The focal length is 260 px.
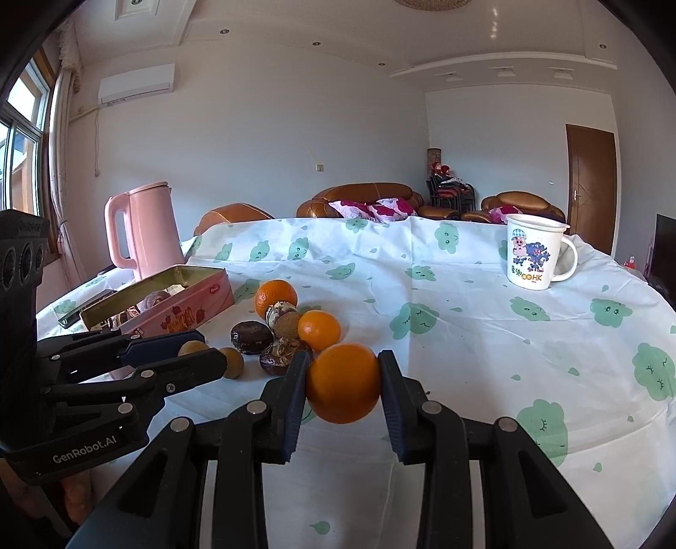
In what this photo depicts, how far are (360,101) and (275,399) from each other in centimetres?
400.2

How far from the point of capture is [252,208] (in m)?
1.521

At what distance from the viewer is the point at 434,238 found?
437mm

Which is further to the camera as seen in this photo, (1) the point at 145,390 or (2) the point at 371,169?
(2) the point at 371,169

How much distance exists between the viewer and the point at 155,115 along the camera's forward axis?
1.555 m

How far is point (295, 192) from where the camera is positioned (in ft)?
9.267

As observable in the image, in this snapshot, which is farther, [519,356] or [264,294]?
[264,294]

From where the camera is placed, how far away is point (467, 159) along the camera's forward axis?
3699 millimetres

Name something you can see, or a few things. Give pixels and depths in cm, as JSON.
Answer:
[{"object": "tin", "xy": [169, 308], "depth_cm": 23.9}, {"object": "cartoon mug", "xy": [535, 253], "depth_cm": 27.8}, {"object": "patterned tablecloth", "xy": [465, 338], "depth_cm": 21.9}, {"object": "large orange", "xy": [343, 386], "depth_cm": 9.9}, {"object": "pink kettle", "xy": [144, 230], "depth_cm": 43.8}]

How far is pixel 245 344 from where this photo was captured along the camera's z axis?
0.695 feet

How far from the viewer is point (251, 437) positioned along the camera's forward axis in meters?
0.064

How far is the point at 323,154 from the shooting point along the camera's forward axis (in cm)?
289.6

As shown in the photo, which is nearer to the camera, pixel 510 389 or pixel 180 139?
pixel 510 389

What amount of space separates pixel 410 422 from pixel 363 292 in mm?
262

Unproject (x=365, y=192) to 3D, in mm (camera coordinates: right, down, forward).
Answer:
(313, -1259, 3136)

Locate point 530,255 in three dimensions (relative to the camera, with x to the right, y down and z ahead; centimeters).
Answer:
(25.9, -4.9, 28.3)

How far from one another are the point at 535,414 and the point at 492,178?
454.8 centimetres

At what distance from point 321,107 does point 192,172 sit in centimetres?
179.9
